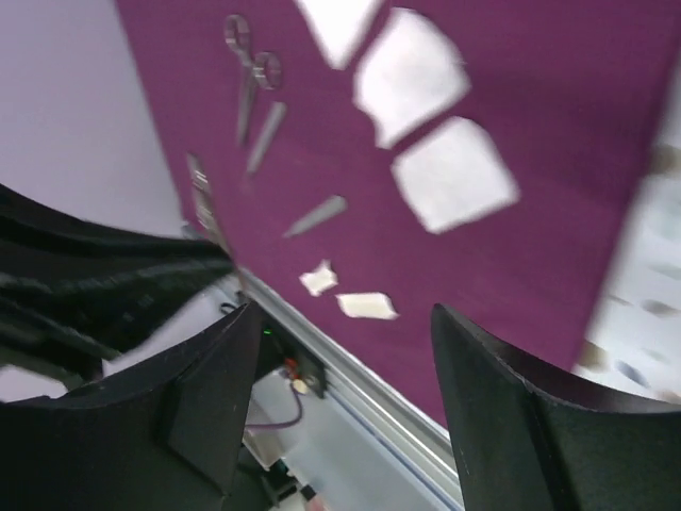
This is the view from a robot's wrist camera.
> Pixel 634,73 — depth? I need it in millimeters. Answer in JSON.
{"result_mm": 143}
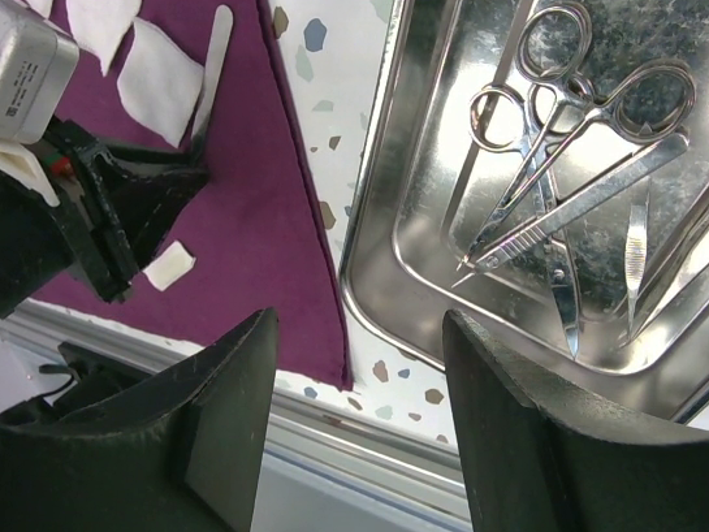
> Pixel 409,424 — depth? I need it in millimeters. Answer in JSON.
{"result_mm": 368}
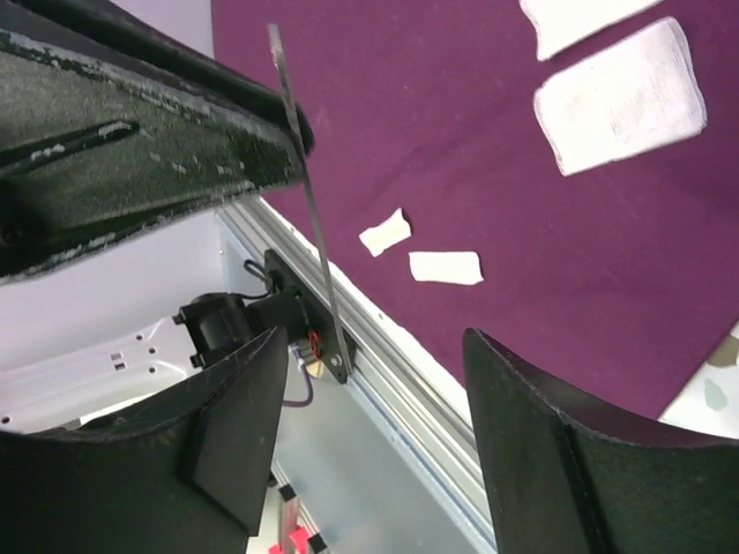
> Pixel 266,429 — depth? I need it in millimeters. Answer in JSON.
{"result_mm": 124}
